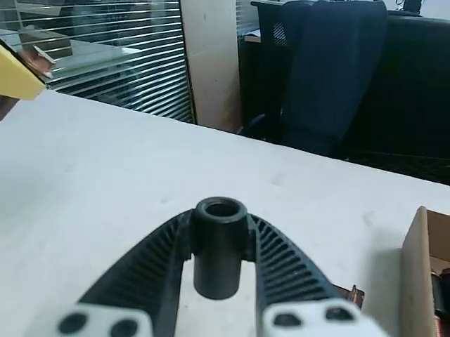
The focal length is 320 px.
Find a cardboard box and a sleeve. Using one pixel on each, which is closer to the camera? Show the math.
Cardboard box: at (422, 281), depth ≈ 21.4 cm
Sleeve: at (219, 253), depth ≈ 12.1 cm
Compare the depths: 12.1 < 21.4
Closer: sleeve
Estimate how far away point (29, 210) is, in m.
0.33
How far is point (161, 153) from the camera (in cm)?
44.3
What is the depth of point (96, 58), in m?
1.00
